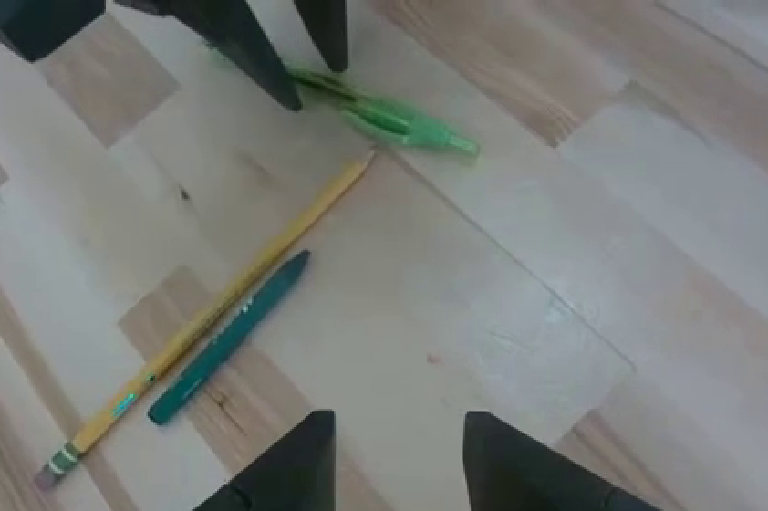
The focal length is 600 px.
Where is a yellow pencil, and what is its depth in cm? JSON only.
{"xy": [64, 458], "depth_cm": 23.6}
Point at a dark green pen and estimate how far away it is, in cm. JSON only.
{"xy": [259, 303], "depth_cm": 23.5}
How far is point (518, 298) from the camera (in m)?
0.221
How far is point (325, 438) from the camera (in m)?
0.093
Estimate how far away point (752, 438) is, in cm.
19.4
